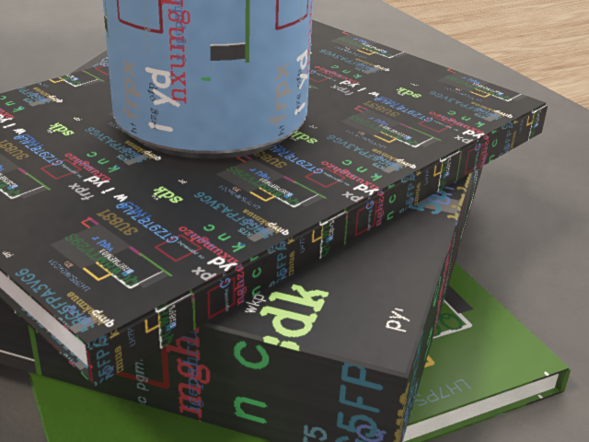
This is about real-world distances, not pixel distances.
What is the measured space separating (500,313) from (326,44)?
14.1 cm

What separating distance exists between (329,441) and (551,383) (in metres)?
0.084

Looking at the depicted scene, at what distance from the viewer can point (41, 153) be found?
254 mm

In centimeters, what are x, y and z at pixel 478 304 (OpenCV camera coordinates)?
(6.3, 2.9, 27.6)

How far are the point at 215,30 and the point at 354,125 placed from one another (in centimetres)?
7.0

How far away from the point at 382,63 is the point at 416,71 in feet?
0.050

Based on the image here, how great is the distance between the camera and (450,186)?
0.889ft

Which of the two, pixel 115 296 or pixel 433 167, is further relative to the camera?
pixel 433 167

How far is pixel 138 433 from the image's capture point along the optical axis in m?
0.222

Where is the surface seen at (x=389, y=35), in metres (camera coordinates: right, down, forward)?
(0.063, -0.123, 0.534)

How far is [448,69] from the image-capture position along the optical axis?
327 mm

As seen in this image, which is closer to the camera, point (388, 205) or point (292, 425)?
point (292, 425)

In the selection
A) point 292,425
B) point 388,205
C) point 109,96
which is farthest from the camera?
point 109,96

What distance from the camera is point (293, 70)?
250 mm

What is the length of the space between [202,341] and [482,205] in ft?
0.600

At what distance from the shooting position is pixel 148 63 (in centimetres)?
23.8

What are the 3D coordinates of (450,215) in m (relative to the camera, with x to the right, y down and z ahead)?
(0.049, -0.002, 0.255)

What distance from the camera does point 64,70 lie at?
0.463 m

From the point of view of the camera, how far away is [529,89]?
465mm

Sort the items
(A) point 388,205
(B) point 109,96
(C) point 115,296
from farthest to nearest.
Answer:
(B) point 109,96 → (A) point 388,205 → (C) point 115,296

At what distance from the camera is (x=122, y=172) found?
0.806ft

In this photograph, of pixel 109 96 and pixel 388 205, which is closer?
pixel 388 205

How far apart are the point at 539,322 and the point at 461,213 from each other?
5.2 centimetres
